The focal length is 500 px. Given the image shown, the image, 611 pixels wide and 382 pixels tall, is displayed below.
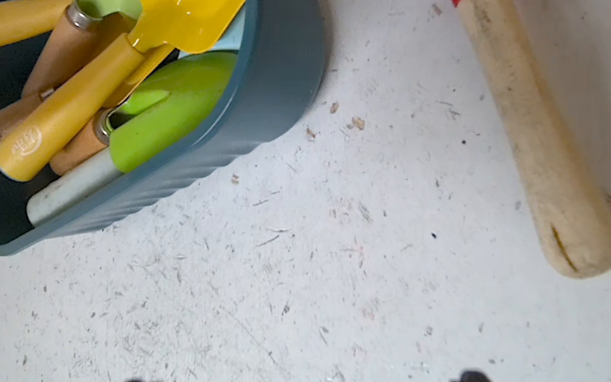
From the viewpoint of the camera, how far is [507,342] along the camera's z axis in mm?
185

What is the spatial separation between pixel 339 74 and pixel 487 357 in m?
0.121

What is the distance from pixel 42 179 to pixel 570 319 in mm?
308

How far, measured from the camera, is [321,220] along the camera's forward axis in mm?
230

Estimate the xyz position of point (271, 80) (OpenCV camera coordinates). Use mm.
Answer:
(-13, -41, 188)

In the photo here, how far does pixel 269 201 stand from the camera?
24.8 centimetres

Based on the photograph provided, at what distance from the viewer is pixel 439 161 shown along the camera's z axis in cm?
19.8

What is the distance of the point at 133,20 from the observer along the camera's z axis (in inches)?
10.46

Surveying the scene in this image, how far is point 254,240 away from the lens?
254 millimetres

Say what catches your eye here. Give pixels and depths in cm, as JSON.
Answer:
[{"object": "storage box", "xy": [263, 59], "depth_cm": 17.9}]

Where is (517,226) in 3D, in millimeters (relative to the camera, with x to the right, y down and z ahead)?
(75, 10, 182)

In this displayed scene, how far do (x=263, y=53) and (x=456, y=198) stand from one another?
3.51 inches

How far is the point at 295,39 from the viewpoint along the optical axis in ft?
0.643

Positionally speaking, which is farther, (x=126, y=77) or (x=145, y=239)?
(x=145, y=239)

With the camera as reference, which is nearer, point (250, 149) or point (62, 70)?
point (250, 149)

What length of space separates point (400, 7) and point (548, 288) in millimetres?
115

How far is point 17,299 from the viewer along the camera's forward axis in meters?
0.396
